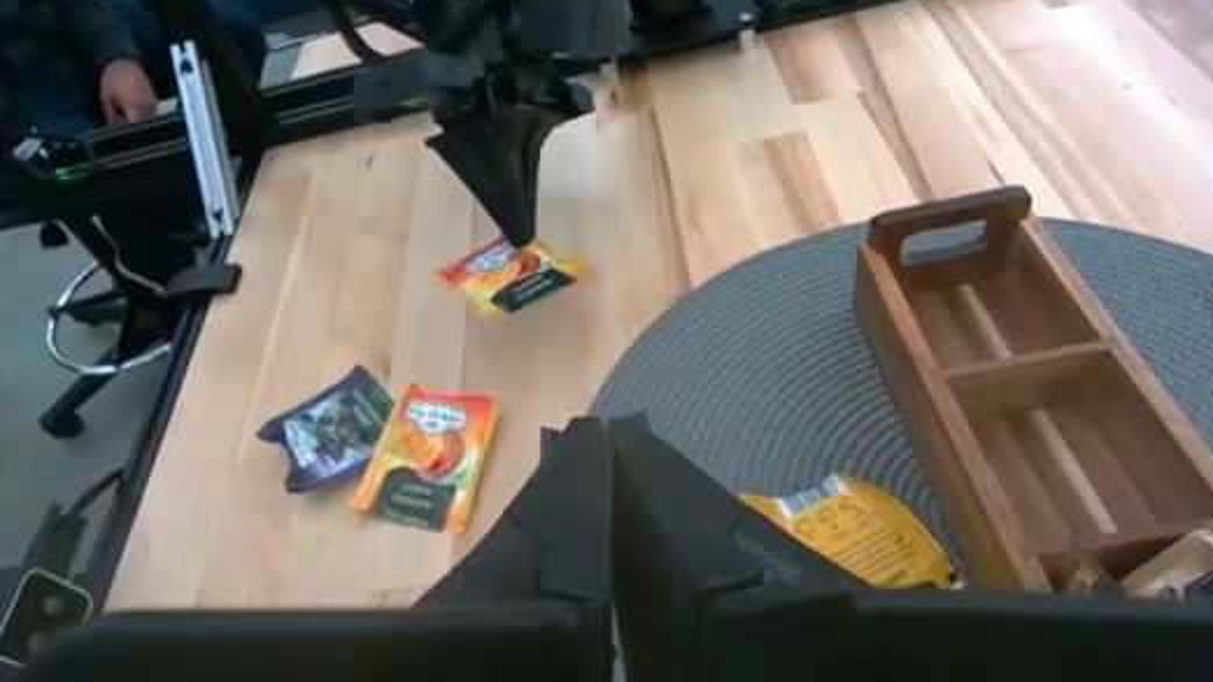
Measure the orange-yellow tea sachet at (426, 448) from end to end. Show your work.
Physical span ≈ 6.8 cm
Opposite edges: (407, 522), (440, 396)
Apparent span = sqrt((440 - 407)^2 + (522 - 396)^2) = 130 px
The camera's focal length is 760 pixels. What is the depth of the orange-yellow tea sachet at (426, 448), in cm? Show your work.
Depth = focal length * physical span / apparent span = 760 * 6.8 / 130 = 39.8 cm
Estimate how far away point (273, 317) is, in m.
0.51
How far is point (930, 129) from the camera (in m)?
0.47
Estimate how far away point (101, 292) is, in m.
1.82
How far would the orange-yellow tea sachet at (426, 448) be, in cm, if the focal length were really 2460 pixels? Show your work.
Depth = focal length * physical span / apparent span = 2460 * 6.8 / 130 = 128.7 cm
